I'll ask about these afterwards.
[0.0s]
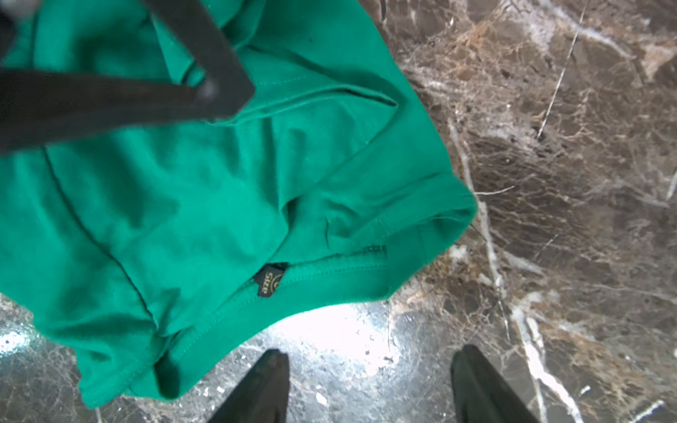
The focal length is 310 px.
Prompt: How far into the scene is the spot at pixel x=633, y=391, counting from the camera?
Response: 0.139 m

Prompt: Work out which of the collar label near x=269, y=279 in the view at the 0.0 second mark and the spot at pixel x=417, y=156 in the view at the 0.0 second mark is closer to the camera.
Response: the spot at pixel x=417, y=156 in the view at the 0.0 second mark

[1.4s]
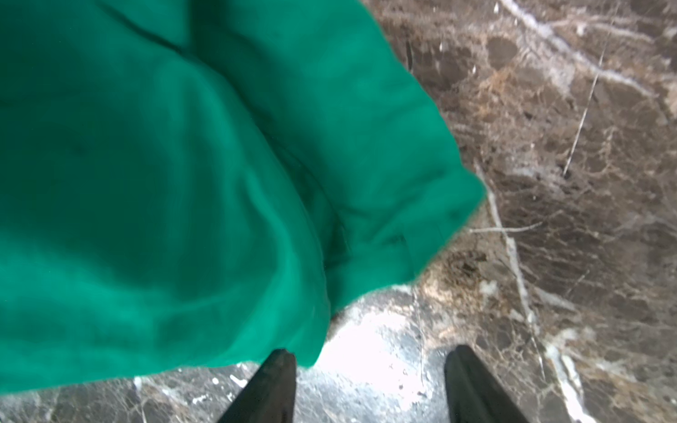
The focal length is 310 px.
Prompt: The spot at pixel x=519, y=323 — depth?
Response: 0.151 m

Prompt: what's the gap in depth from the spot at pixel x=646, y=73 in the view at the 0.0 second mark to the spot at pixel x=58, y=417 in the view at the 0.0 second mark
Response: 0.090 m

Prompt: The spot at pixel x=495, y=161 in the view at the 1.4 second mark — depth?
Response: 0.153 m

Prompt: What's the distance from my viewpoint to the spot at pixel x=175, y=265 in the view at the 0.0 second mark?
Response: 0.169 m

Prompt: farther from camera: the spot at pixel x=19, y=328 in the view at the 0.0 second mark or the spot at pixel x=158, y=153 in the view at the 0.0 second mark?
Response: the spot at pixel x=19, y=328 in the view at the 0.0 second mark

